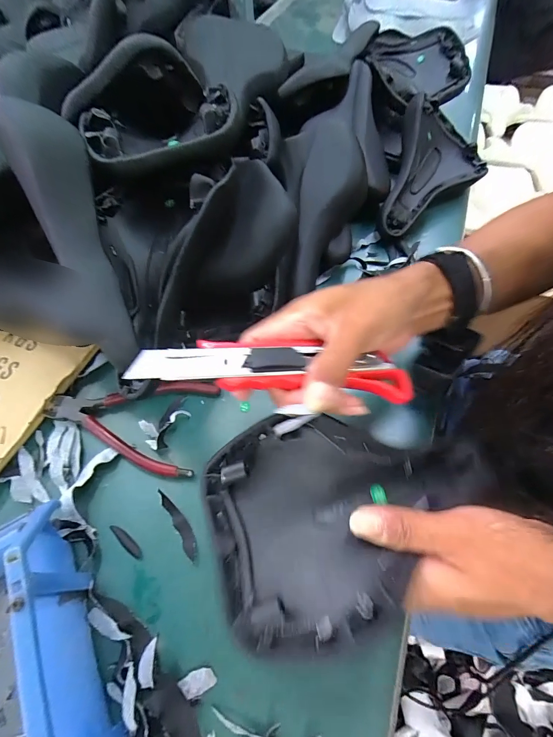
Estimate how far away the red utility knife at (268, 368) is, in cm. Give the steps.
Edges: (136, 357), (411, 379)
Actual size across the line of sight ≈ 16.9 cm
Apparent size = √((411 − 136)² + (379 − 357)²) = 276 px
Focal length ≈ 340 px
Depth = focal length × actual size / apparent size = 340 × 16.9 / 276 = 20.8 cm
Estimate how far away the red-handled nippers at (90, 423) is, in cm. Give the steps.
Edges: (55, 396), (218, 395)
Actual size across the line of sight ≈ 14.4 cm
Apparent size = √((218 − 55)² + (396 − 395)²) = 163 px
Depth = focal length × actual size / apparent size = 340 × 14.4 / 163 = 30.0 cm
